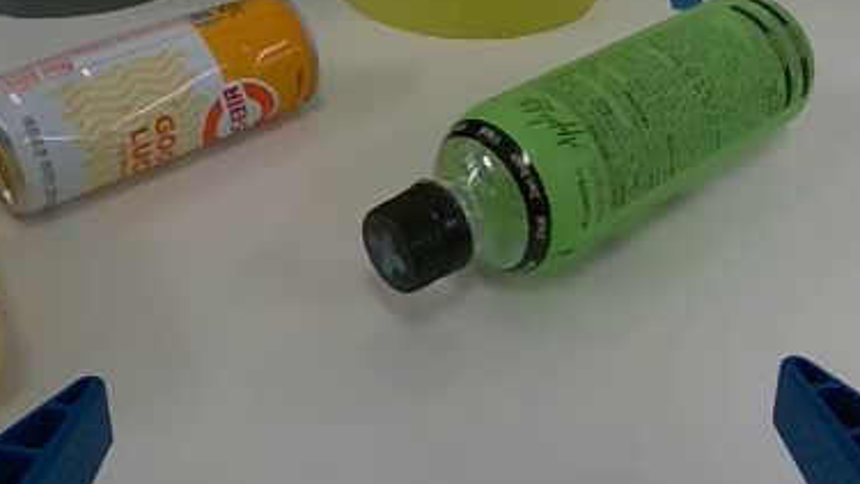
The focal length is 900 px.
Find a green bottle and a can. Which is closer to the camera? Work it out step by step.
Green bottle: pixel (556, 168), depth ≈ 29.0 cm
Can: pixel (120, 108), depth ≈ 33.9 cm
Compare the depths: 29.0 < 33.9
Answer: green bottle
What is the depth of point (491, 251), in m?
0.298
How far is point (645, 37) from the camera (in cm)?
34.6
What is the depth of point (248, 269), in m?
0.325
